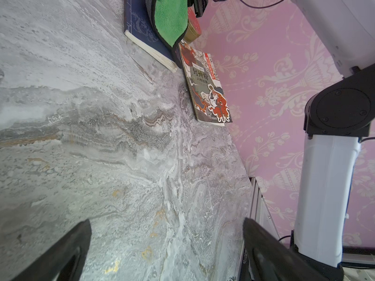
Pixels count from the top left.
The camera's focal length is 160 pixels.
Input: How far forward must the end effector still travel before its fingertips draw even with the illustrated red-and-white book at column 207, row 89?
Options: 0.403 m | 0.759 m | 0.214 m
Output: 0.403 m
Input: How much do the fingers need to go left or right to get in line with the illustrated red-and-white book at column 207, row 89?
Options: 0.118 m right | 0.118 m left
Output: 0.118 m right
